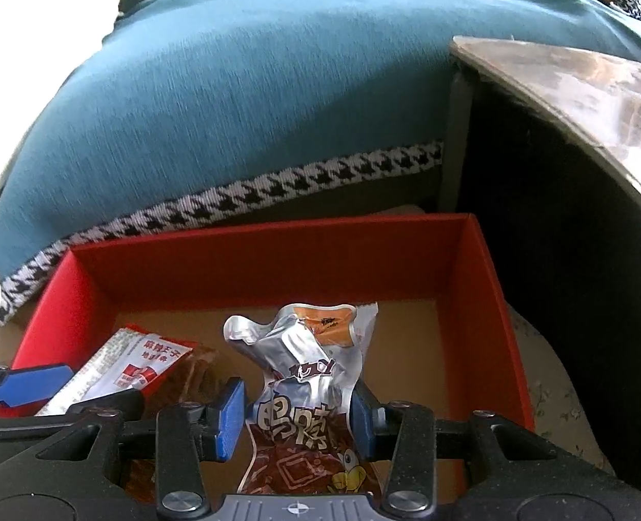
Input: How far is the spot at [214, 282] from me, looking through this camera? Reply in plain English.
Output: Somewhere near 25.7 cm.
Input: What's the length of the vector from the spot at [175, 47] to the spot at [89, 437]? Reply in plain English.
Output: Approximately 26.3 cm.
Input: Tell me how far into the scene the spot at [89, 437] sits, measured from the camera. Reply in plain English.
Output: Approximately 7.1 cm.
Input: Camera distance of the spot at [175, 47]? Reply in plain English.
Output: 23.6 cm or so.
